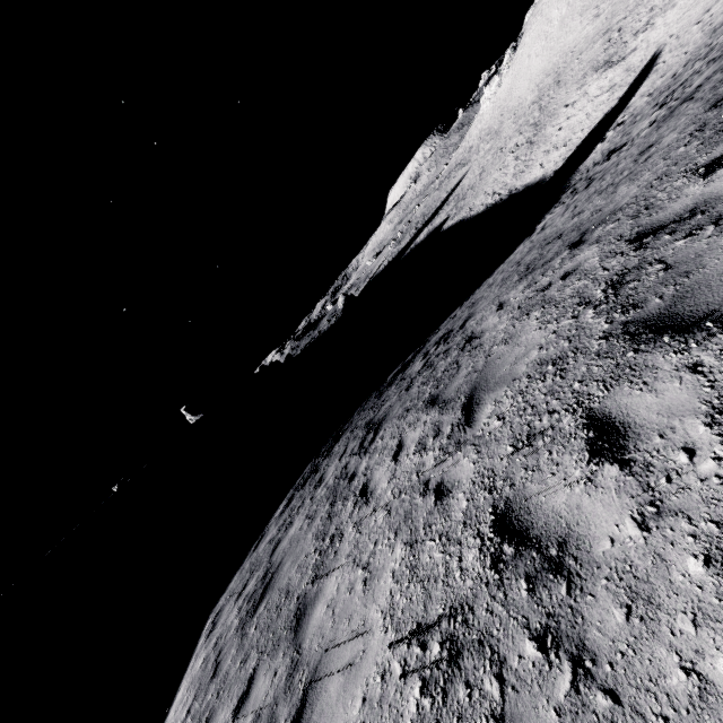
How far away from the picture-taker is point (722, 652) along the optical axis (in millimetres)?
1551

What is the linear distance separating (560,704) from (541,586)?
0.62 metres

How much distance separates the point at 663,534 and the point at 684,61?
2518 cm

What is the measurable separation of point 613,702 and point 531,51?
83154mm

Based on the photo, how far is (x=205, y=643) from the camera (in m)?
8.20

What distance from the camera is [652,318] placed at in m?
3.27

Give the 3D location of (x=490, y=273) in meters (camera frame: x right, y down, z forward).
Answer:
(6.73, -4.55, 18.80)

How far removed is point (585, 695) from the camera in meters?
1.86

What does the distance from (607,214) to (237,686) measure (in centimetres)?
1004

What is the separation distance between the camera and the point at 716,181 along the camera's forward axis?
4.11 meters

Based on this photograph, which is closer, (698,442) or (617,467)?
(698,442)

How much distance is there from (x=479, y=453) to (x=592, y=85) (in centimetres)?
4127

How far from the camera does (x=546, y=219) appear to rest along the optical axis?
1783 cm

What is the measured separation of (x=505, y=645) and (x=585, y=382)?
2269mm

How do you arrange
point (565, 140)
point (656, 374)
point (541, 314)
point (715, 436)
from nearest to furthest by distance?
point (715, 436) < point (656, 374) < point (541, 314) < point (565, 140)

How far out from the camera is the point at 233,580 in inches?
409

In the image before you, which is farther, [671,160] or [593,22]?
[593,22]

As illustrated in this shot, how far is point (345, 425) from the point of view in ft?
48.0

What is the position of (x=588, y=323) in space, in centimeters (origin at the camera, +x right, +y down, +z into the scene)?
(258, -43, 412)

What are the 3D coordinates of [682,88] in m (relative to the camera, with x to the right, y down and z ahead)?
(10.31, -8.76, 11.60)

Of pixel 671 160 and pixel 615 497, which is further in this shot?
pixel 671 160

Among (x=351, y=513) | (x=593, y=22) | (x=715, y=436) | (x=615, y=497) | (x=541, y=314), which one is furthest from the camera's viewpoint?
(x=593, y=22)

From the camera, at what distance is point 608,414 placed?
292 cm
